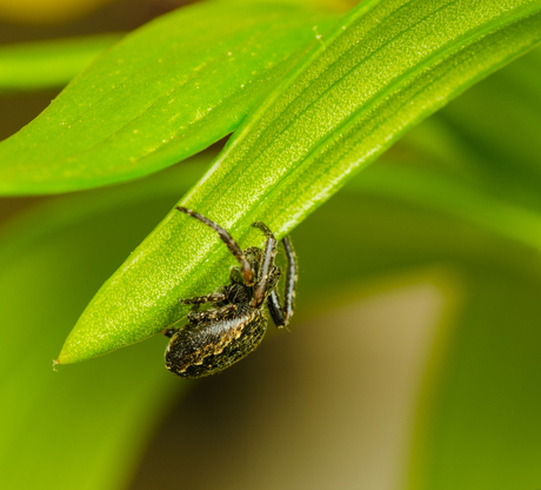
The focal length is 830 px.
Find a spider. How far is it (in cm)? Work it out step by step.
Location: (233, 309)
Opposite edges: (184, 377), (286, 237)
Apparent size = √((286 - 184)² + (377 - 237)²) = 173 px
Actual size ≈ 1.0 cm
Depth = focal length · actual size / apparent size = 830 · 1.0 / 173 = 4.8 cm
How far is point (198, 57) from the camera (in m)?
0.04
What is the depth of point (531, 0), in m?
0.04
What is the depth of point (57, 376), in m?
0.06
